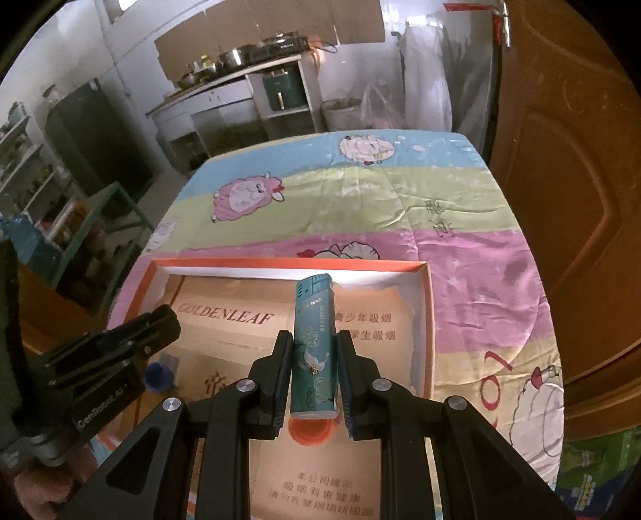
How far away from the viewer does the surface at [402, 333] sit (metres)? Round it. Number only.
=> 0.18
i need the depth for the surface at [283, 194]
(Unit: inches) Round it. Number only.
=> 12
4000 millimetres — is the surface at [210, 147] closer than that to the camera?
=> yes
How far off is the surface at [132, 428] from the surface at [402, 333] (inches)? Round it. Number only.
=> 11
